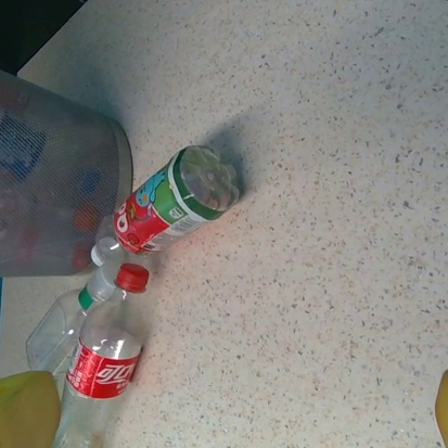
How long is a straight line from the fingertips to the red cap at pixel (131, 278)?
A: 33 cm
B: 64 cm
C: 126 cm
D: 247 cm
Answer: A
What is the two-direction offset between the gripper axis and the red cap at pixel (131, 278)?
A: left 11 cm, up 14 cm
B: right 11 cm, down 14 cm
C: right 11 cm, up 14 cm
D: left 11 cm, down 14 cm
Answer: D
